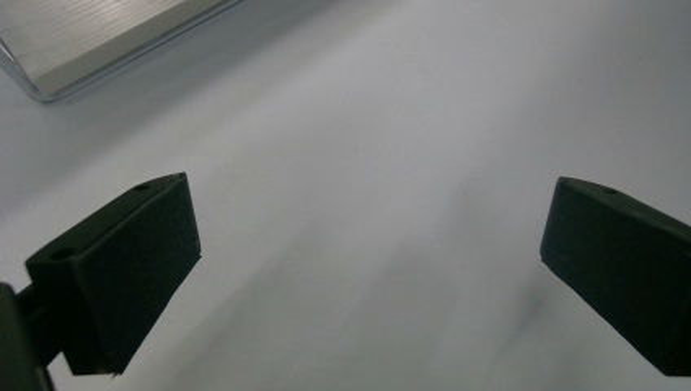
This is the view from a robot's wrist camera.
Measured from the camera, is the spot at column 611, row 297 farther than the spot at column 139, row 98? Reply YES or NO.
NO.

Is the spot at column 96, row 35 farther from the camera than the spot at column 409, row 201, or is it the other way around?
The spot at column 96, row 35.

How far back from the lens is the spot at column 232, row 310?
118 mm.

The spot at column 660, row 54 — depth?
171 mm.

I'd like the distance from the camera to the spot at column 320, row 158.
147 mm.

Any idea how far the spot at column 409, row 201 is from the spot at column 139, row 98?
135 mm.

